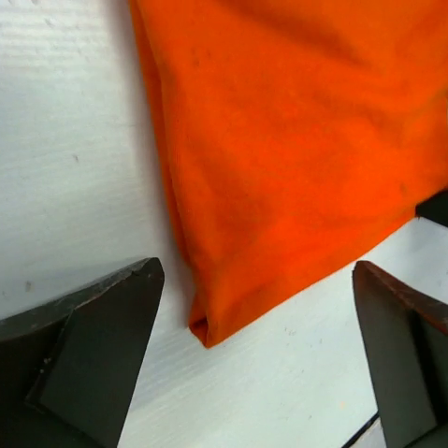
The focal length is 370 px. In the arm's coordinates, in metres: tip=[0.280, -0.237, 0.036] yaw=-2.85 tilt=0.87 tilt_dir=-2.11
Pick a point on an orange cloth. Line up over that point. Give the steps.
Orange cloth: pixel (299, 108)
Going straight down, the gripper lands at: (226, 253)
Offset right in the picture ~ 0.043 m
Offset up in the picture ~ 0.061 m
Picture right, in the arm's axes = (cos(yaw), sin(yaw)) = (cos(-2.85), sin(-2.85)) = (-0.958, -0.287)
Picture up, in the arm's axes = (-sin(yaw), cos(yaw)) = (0.287, -0.958)
Move = offset right * picture right + offset up * picture up = 0.043 * (-0.958, -0.287) + 0.061 * (0.287, -0.958) = (-0.024, -0.071) m
Goal = tip + move = (0.280, -0.237) + (-0.024, -0.071) = (0.256, -0.308) m
Length of the move = sqrt((-0.024)**2 + (-0.071)**2) = 0.075 m
Lined up before the move (within 0.02 m)? 0.075 >= 0.02, so no
